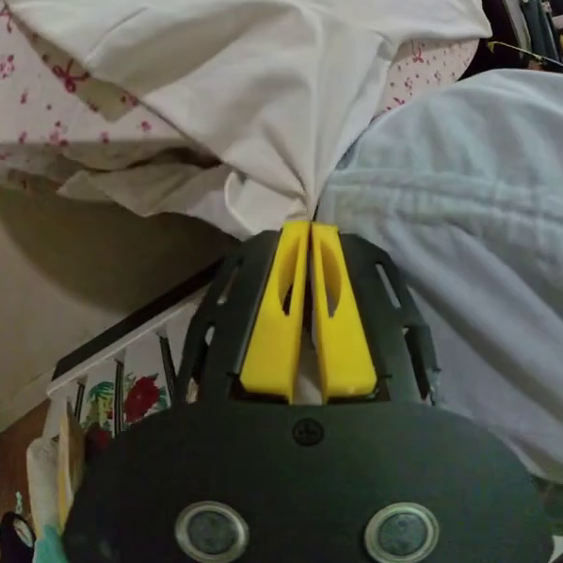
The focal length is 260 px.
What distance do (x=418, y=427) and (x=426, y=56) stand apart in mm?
356

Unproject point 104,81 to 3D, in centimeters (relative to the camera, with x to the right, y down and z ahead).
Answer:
(-10.7, -10.6, 10.4)

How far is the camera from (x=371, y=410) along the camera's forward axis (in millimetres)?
55

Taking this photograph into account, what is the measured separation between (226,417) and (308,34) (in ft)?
0.779

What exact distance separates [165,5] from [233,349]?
7.65 inches

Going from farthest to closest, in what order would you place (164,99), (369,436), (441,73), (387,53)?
(441,73) > (387,53) > (164,99) > (369,436)

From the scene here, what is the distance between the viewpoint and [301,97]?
0.153 metres

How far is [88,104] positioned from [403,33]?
0.997 ft

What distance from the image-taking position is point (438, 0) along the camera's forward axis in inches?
7.24

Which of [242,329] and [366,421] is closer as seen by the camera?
[366,421]

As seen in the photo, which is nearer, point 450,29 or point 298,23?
point 298,23

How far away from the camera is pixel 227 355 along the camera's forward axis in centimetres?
7.3

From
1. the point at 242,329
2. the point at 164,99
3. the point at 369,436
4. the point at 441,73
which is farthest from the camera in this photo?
the point at 441,73

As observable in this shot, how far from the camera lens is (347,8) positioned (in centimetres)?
14.6

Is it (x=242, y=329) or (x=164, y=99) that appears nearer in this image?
(x=242, y=329)

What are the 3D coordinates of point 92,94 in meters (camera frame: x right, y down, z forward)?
(-0.115, -0.099, 0.105)

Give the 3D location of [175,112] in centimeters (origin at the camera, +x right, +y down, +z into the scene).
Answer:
(-6.5, -9.5, 12.8)

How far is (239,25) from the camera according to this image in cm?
12.4

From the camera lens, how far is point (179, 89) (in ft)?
0.413

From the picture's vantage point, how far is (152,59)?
0.110 metres

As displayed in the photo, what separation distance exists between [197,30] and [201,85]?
0.128 ft

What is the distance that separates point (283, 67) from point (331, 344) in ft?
0.590

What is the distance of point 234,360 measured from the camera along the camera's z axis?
0.236ft
